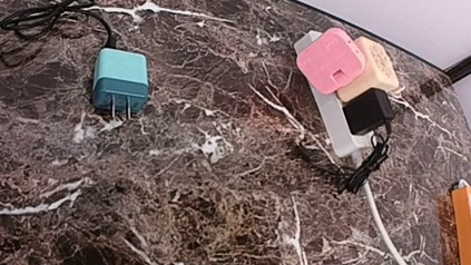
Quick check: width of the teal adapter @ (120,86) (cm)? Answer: That'd be about 4.3 cm.
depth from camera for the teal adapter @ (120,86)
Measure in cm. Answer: About 28.3 cm from the camera.
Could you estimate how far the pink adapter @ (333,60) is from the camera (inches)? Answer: Its depth is about 14.7 in.
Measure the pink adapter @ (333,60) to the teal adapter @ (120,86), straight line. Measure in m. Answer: ~0.227 m
